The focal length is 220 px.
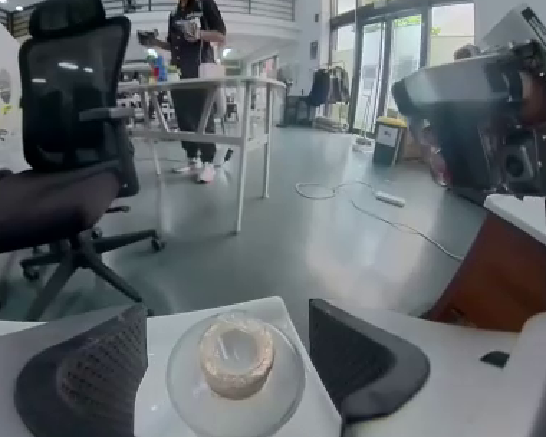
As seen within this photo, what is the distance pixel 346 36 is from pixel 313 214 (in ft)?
15.820

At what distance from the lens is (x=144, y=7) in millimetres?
2892

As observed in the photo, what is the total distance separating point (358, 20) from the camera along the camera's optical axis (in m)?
3.303

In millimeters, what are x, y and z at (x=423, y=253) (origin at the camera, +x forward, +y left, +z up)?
(1109, -823, -202)

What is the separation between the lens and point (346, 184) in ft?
6.221

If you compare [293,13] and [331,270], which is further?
[293,13]

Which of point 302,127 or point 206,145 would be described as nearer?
point 206,145

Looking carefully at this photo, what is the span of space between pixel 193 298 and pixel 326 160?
7.324 ft

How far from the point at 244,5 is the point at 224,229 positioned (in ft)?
19.044

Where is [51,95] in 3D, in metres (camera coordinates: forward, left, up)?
(0.472, 0.820, 0.455)

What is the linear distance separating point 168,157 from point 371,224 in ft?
6.957

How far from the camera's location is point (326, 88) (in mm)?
4122

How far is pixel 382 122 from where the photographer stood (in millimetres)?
2385

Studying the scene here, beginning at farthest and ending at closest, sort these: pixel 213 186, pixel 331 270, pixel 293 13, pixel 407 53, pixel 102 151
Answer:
pixel 293 13, pixel 407 53, pixel 213 186, pixel 331 270, pixel 102 151

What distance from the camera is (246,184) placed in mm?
1702

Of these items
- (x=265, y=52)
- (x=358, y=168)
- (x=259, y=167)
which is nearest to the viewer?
(x=259, y=167)

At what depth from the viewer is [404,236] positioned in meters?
1.247

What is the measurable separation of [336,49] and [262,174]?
175.20 inches

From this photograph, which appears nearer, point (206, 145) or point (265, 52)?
point (206, 145)

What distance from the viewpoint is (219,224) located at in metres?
1.176

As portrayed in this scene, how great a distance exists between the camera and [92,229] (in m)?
0.880

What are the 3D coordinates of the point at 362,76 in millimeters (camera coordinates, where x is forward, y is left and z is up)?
(3837, -1940, 2812)

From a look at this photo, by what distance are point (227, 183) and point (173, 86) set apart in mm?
877
